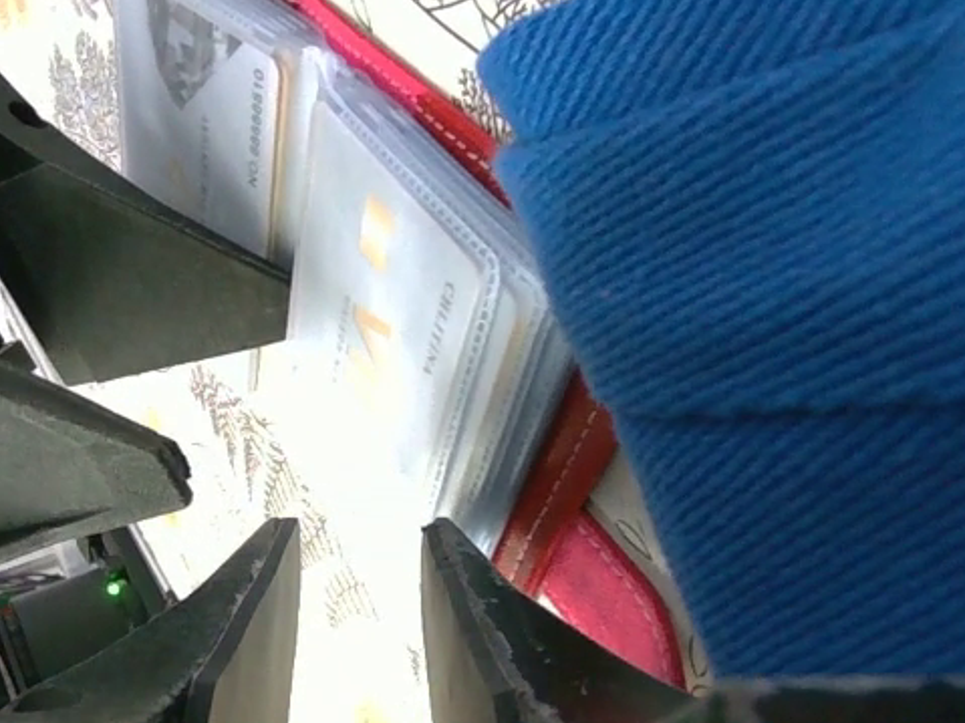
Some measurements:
From the hand's current position, the blue cloth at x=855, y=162 is to the right.
The distance separating the pale VIP credit card at x=202, y=83 from the fingertips is 99 mm.
